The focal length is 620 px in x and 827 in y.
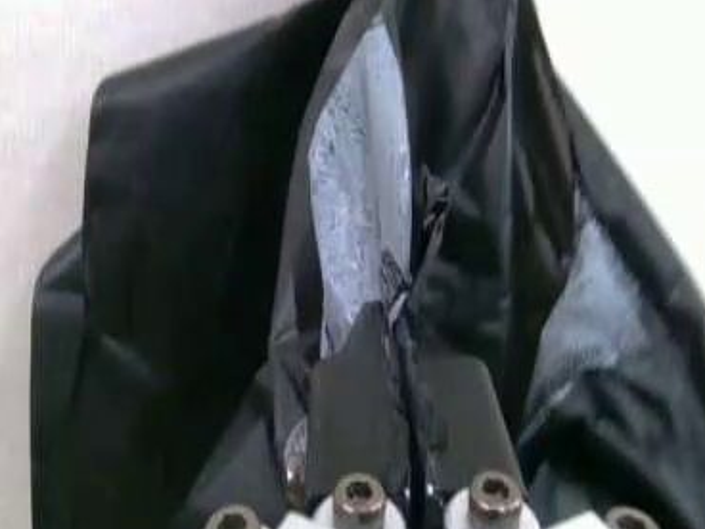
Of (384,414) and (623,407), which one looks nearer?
(384,414)

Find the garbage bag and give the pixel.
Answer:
(397,288)

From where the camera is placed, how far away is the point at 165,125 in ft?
0.771

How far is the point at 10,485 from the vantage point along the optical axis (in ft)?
0.935

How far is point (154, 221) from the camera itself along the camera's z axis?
9.50 inches

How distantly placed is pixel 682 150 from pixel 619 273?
21.6cm

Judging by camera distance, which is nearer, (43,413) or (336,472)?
(336,472)

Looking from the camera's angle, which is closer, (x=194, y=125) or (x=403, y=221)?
(x=403, y=221)

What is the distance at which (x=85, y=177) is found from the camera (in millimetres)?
259

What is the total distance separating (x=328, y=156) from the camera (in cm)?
15.8

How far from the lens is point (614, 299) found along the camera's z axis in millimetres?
208

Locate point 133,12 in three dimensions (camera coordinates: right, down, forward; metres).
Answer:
(-0.086, -0.074, 0.247)

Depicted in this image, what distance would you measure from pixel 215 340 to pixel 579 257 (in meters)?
0.144

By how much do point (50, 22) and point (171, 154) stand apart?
0.060 meters

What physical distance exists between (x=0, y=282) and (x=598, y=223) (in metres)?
0.239

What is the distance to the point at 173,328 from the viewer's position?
9.92 inches

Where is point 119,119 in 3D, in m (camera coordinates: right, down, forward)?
(-0.088, -0.041, 0.236)

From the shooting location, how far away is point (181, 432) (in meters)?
0.264
